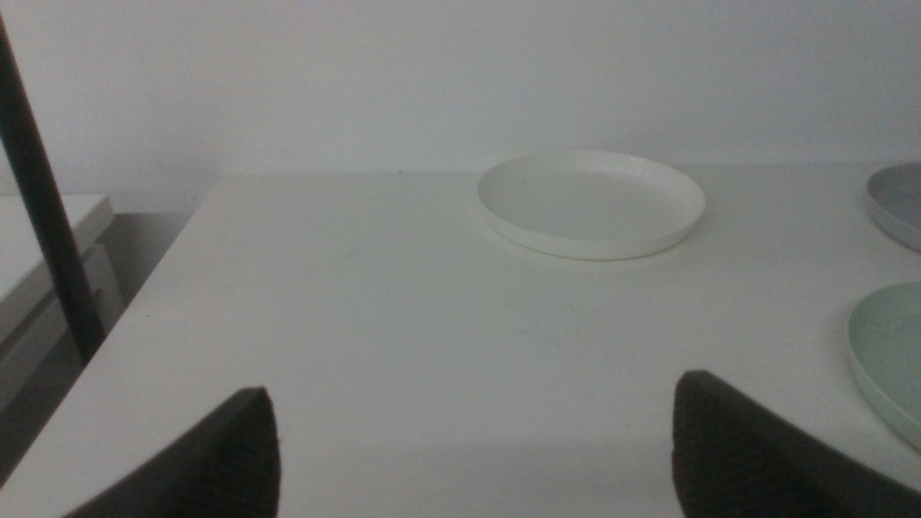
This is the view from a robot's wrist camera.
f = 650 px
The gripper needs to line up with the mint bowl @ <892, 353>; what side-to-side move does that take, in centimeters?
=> 24.7 cm to the right.
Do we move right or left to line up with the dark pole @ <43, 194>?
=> Left.
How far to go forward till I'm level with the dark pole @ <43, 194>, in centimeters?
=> 29.1 cm.
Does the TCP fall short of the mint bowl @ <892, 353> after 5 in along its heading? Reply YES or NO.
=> YES.
